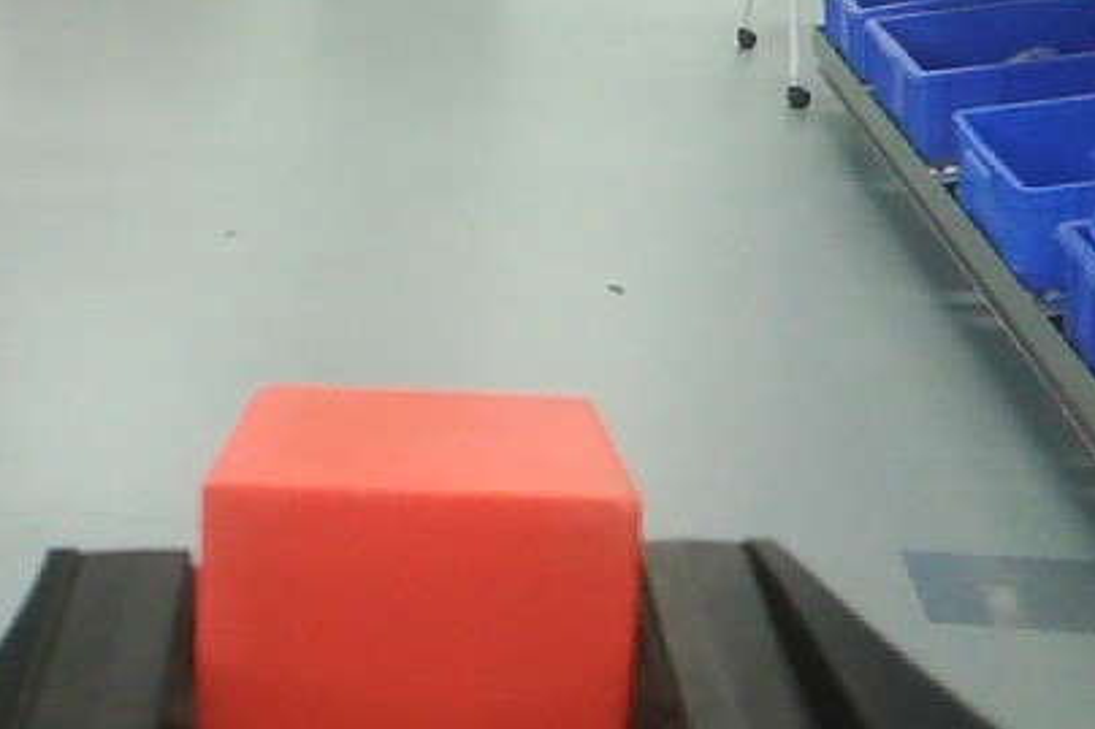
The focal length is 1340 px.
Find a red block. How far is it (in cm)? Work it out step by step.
Location: (418, 575)
Opposite edges: (199, 634), (633, 650)
Apparent size = √((633 - 199)² + (650 - 634)²) = 434 px
Real size ≈ 3.4 cm
Distance = focal length · real size / apparent size = 1340 · 3.4 / 434 = 10.5 cm
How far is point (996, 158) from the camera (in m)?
1.908
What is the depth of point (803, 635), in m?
0.099
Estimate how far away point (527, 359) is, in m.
2.093
